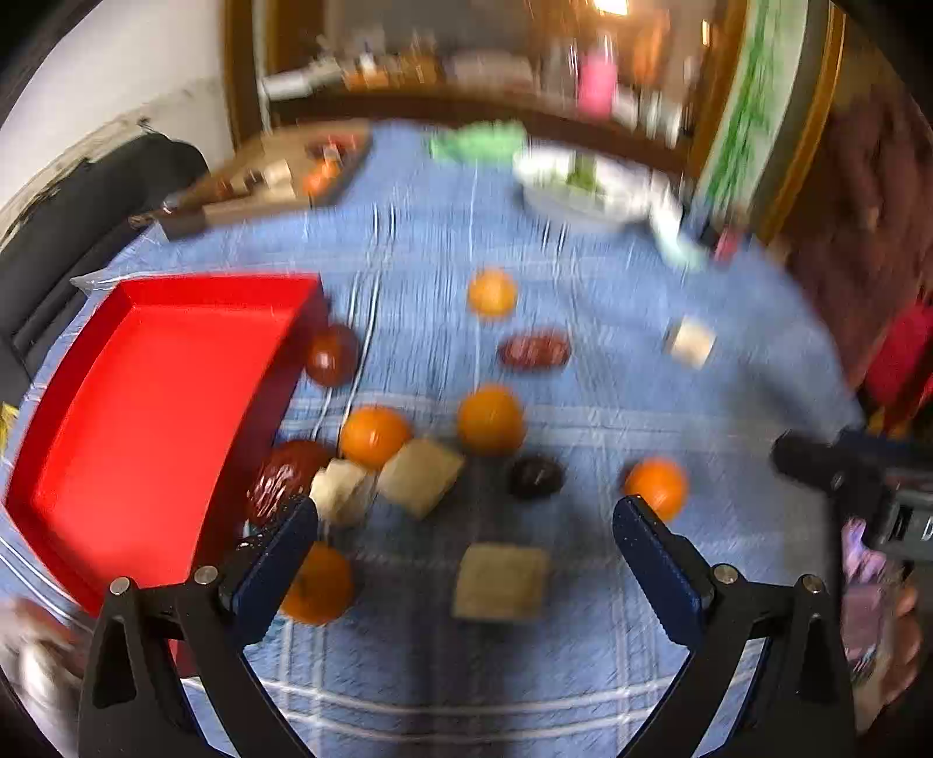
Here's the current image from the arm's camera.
- line length the orange at [319, 596] to the dark round fruit at [536, 477]: 0.107 meters.
- breadth of the dark round fruit at [536, 477]: 0.026 meters.
- closest to lens, the orange at [319, 596] or the green cloth at [490, 143]: The orange.
